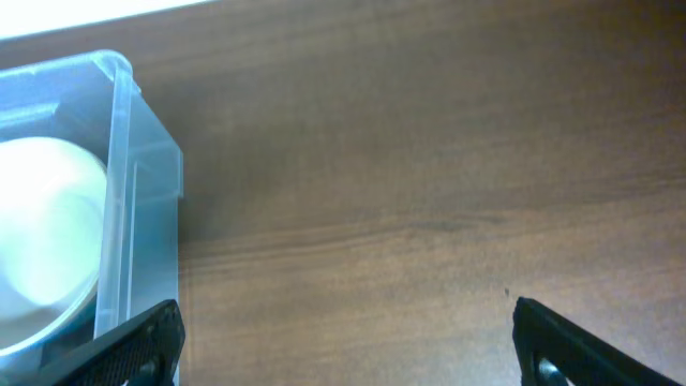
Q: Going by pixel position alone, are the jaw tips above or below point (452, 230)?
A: below
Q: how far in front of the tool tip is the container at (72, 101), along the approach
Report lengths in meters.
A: 0.280 m
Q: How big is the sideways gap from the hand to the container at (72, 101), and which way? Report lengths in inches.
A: left: 10.7 in
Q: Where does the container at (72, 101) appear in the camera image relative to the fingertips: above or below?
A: above
